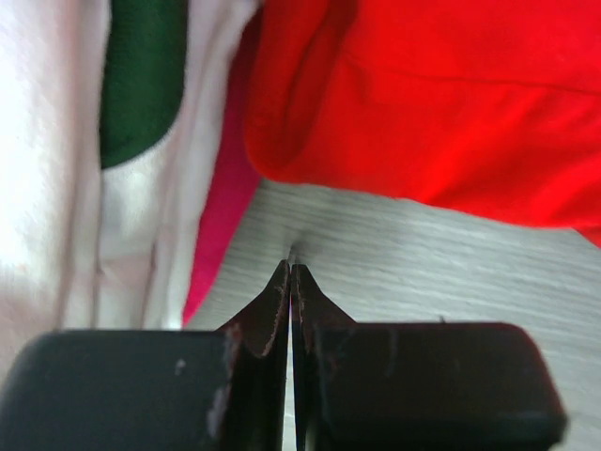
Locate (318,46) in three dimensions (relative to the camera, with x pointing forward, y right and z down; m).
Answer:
(0.113, 0.005, -0.056)

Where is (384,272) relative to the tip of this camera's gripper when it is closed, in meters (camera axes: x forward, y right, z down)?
(0.005, 0.038, 0.001)

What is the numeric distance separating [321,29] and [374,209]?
0.216 feet

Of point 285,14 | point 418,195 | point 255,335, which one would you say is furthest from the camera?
point 418,195

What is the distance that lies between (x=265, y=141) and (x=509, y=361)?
10.3 cm

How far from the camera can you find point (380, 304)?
16.1 centimetres

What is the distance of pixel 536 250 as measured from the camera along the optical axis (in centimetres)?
14.5

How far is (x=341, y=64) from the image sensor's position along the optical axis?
11.3 centimetres

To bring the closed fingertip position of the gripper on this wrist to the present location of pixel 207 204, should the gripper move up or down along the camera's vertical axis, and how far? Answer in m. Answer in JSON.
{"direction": "up", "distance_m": 0.027}

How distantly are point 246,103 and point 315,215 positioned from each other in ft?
0.165

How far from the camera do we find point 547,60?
0.110 meters

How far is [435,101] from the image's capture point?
116mm

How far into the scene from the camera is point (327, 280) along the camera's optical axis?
0.517ft

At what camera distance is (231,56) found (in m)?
0.112

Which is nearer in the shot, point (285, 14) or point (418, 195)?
point (285, 14)

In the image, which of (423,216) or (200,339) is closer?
(200,339)

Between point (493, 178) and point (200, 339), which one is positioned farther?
point (493, 178)

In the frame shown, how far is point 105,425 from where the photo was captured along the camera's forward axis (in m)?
0.029

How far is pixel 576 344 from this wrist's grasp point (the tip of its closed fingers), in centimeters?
13.0

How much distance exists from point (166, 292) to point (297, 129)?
0.250 ft

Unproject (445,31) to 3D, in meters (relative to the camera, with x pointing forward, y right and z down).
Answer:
(0.108, 0.043, -0.058)

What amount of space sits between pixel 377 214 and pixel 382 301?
0.041m

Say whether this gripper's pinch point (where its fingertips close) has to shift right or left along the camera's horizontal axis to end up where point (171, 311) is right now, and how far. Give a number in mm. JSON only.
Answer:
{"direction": "left", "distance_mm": 47}

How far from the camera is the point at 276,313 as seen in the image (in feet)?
0.306

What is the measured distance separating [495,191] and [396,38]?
0.199 ft

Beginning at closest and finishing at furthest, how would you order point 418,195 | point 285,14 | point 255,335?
point 255,335 < point 285,14 < point 418,195

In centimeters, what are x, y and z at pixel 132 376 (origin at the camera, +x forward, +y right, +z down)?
(3.1, -1.4, 1.3)
